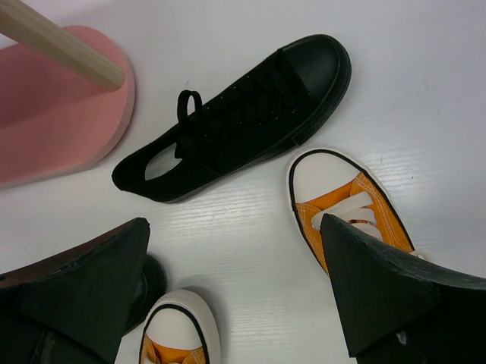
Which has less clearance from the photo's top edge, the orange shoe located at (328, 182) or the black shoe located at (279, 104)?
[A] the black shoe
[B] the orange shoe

A

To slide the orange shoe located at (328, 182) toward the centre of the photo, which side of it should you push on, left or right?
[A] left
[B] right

B

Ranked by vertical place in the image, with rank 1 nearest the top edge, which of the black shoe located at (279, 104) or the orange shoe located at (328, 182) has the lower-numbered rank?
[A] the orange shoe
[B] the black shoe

B

